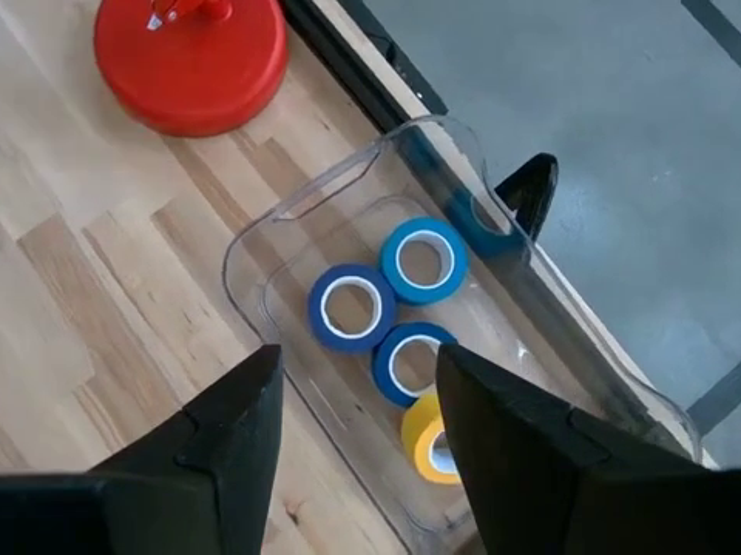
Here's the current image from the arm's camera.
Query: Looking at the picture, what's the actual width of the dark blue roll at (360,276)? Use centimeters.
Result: 6.0
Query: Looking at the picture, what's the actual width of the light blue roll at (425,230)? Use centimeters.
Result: 6.1
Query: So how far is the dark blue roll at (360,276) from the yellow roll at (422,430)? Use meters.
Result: 0.110
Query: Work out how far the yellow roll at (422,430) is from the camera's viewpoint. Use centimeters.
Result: 31.5
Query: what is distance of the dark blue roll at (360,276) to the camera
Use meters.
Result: 0.350
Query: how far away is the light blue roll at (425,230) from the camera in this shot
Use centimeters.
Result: 35.8
